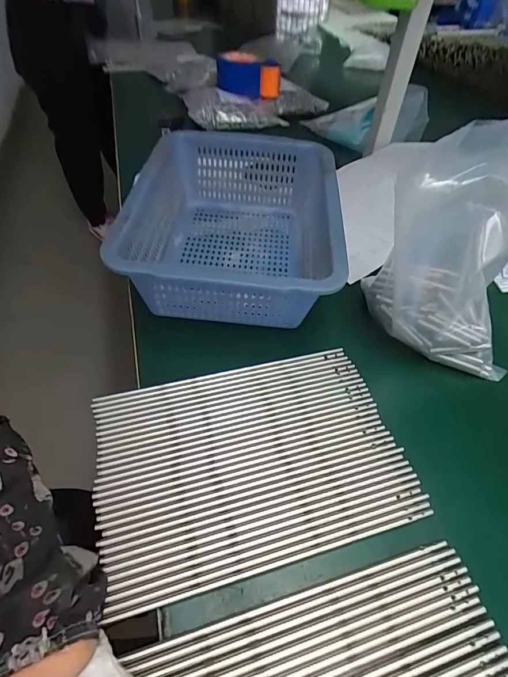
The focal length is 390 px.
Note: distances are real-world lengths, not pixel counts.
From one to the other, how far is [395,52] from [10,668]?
0.827 metres

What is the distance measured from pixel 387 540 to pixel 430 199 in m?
0.262

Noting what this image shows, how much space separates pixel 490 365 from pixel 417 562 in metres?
0.224

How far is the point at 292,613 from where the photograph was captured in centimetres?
26.0

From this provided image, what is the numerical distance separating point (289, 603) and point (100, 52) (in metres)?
1.371

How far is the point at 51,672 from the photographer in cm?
20.0

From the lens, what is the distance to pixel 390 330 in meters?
0.412

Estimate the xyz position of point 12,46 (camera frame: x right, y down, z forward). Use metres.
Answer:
(-0.803, -0.972, 1.310)

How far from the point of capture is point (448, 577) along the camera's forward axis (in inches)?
11.12

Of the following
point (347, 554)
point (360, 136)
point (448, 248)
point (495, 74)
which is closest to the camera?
point (347, 554)

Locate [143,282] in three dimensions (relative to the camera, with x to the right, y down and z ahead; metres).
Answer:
(-0.106, -0.053, 0.377)

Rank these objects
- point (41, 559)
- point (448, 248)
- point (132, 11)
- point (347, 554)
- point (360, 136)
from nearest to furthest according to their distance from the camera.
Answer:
point (41, 559) → point (347, 554) → point (448, 248) → point (360, 136) → point (132, 11)

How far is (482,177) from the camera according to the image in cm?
29.0

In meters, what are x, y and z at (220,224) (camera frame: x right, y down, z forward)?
(-0.048, -0.164, 0.566)

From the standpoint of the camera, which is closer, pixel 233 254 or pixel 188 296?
pixel 188 296

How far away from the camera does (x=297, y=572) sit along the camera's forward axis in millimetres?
280

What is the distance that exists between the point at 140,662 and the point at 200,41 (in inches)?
76.93

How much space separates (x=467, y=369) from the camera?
409 millimetres

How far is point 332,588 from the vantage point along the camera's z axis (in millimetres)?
272

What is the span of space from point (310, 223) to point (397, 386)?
0.784 ft

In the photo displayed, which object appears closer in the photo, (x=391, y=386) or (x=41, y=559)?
(x=41, y=559)

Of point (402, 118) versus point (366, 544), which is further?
point (402, 118)

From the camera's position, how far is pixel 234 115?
0.824m
